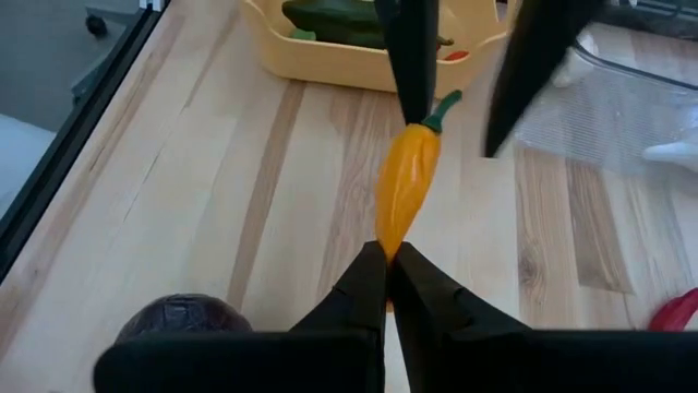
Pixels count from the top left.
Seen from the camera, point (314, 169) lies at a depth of 26.3 cm.
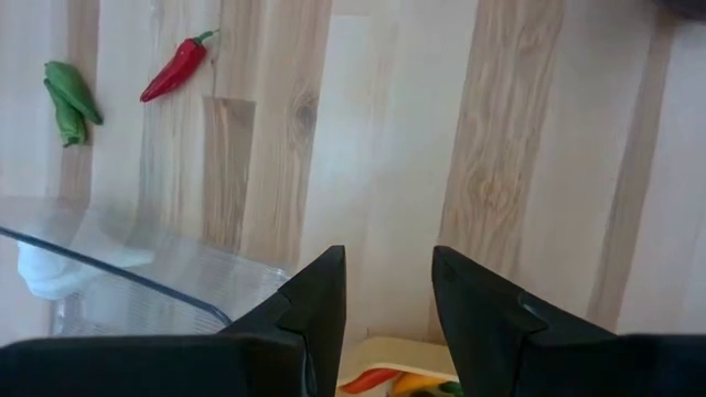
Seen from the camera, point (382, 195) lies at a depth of 22.4 cm.
